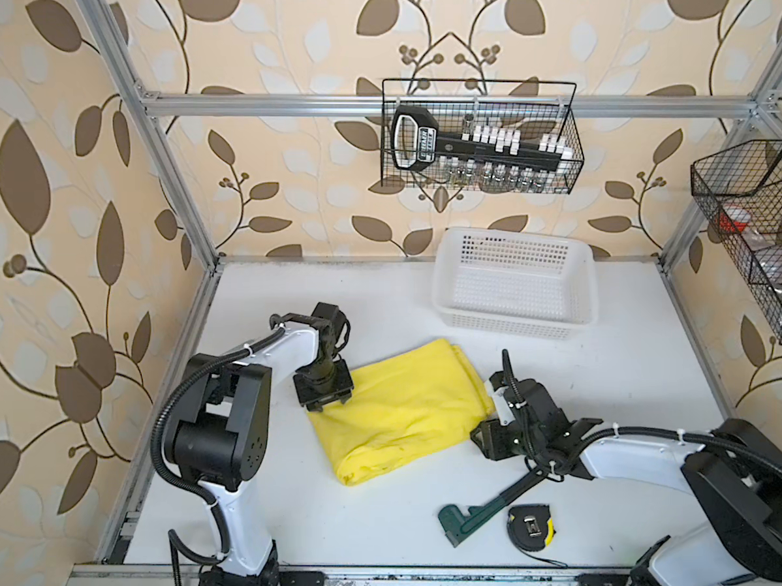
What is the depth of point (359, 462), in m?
0.838
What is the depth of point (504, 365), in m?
0.755
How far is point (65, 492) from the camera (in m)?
0.766
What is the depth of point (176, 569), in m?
0.761
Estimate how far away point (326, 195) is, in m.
1.121
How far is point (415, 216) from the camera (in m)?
1.160
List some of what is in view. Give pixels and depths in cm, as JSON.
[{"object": "white plastic basket", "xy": [500, 280], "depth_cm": 118.3}]
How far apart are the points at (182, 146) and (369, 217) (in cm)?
43.2
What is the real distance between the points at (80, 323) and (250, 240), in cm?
47.9
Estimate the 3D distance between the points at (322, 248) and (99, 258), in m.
0.516
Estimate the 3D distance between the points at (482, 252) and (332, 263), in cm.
38.2
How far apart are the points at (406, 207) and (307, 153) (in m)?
0.256
